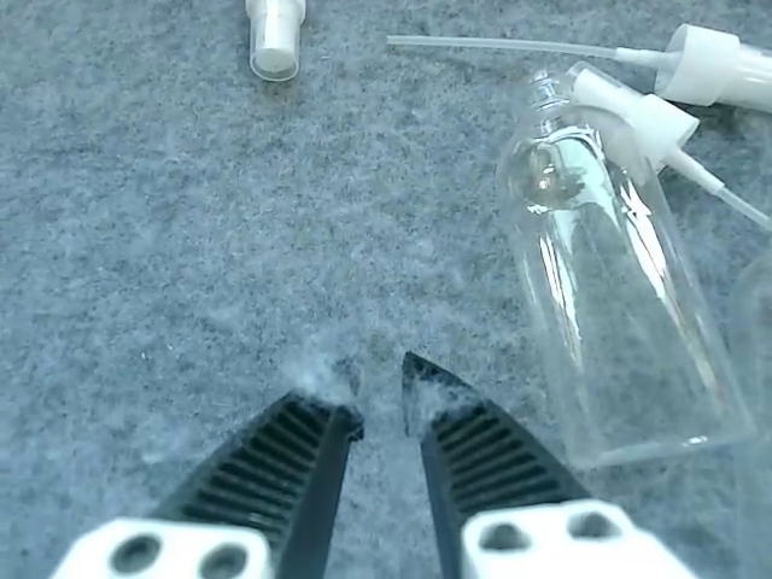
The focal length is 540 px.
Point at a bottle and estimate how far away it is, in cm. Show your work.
Pixel: (642, 385)
Edge pixels: (556, 79), (664, 455)
Apparent size = √((664 − 556)² + (455 − 79)²) = 391 px
Real size ≈ 11.9 cm
Distance = focal length × real size ÷ apparent size = 540 × 11.9 ÷ 391 = 16.4 cm
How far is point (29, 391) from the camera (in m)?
0.172
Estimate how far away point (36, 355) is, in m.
0.176
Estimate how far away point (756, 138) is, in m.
0.179
